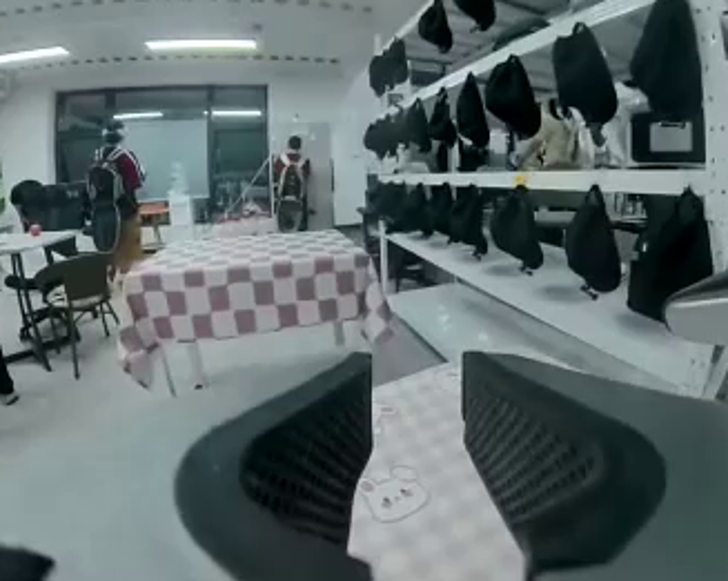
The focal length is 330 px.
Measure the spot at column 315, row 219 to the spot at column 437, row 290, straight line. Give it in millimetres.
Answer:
2798
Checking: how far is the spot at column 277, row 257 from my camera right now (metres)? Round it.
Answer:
1.16
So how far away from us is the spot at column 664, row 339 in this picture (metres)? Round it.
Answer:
0.65
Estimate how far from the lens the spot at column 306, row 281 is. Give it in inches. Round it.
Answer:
44
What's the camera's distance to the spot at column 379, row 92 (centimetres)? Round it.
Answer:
179
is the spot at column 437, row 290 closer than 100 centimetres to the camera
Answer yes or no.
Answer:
no
